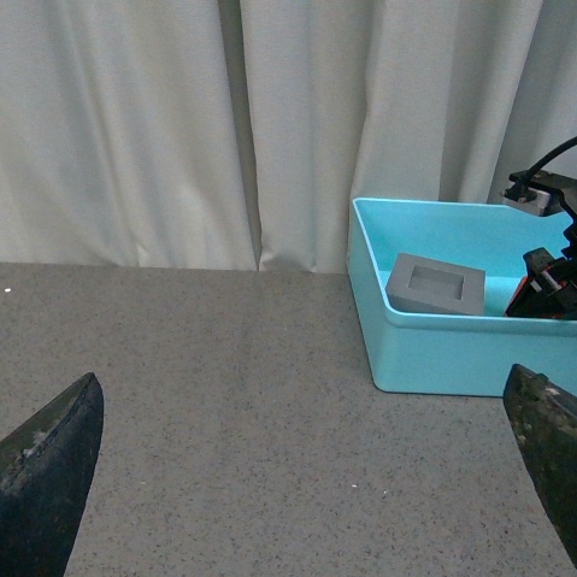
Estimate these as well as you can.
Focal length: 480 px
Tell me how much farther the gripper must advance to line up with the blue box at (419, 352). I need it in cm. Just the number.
26.6

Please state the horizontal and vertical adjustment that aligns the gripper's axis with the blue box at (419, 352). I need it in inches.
right by 5.5; down by 7.5

